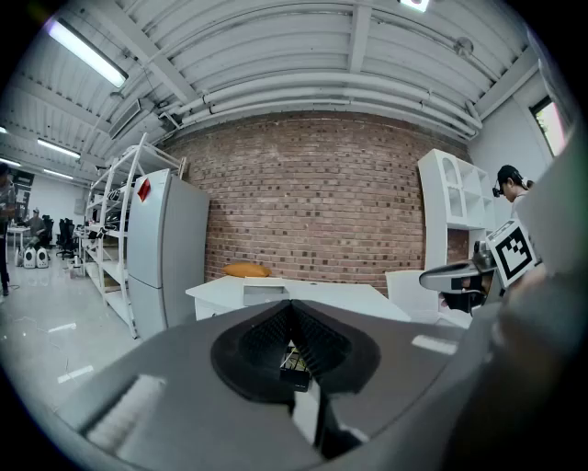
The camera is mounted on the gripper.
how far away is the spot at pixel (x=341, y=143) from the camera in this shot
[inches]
48.5 inches
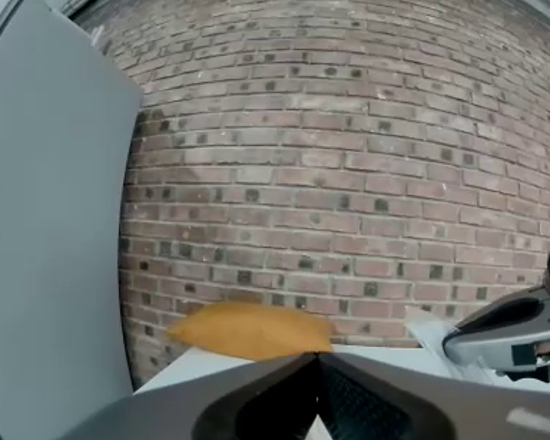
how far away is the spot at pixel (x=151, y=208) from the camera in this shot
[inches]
27.8 inches
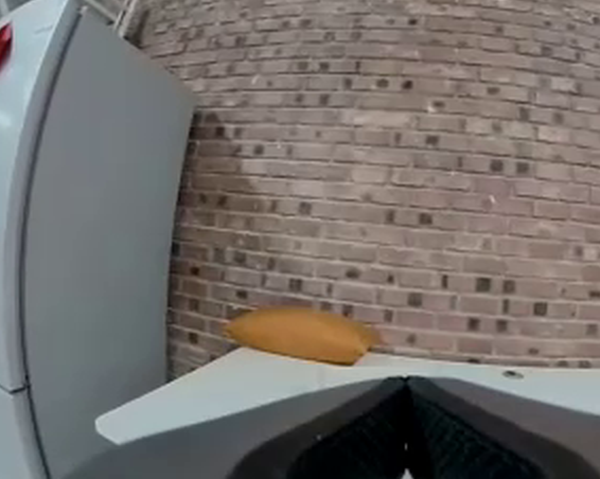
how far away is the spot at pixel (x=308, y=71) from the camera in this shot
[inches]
39.9 inches
